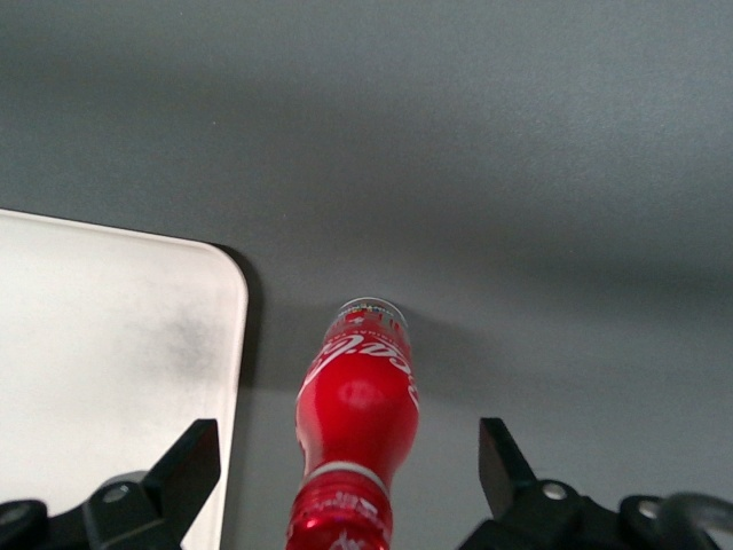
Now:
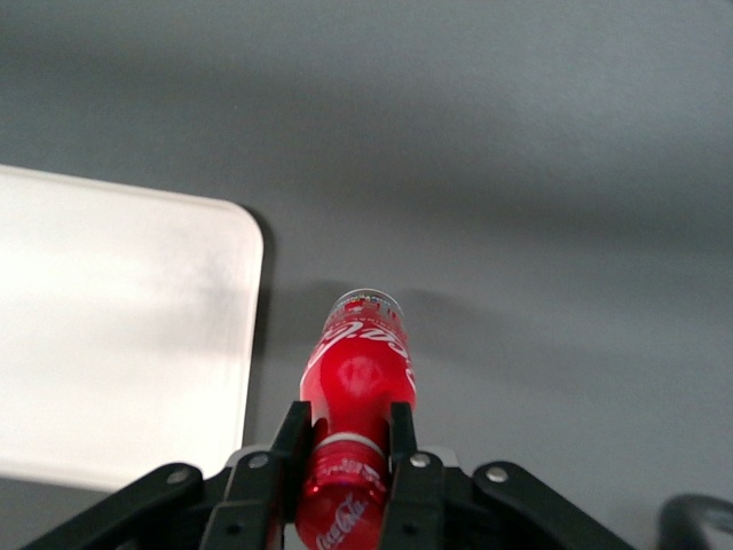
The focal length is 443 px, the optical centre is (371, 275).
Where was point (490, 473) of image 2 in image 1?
on the gripper
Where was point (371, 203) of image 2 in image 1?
[384, 243]
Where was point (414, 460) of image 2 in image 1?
on the gripper
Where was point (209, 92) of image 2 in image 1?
[179, 103]
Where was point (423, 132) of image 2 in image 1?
[450, 155]
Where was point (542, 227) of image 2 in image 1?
[598, 274]
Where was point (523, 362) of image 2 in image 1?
[571, 439]
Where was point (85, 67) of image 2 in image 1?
[22, 70]
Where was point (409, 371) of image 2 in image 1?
moved
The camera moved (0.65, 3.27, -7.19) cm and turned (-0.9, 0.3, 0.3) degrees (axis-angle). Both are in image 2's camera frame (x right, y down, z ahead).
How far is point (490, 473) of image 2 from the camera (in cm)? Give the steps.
In image 1: it moves with the camera, so can't triangulate
Depth ≈ 10.2 cm
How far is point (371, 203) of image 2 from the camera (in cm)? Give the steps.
In image 1: (384, 243)
Lens distortion: small
Corrected for the turn = (384, 243) rotated by (0.9, -0.3, -0.3) degrees = (382, 236)
Shift in y = 236 − 203 = 33 px
Pixels from centre = 236 − 275 = -39 px
Depth = (focal length × move down − pixels from centre × move ahead) ÷ shift = (443 × 3.27 − (-39) × (-7.19)) ÷ 33 = (1448.61 − 280.41) ÷ 33 = 1168.2 ÷ 33 = 35.4 cm
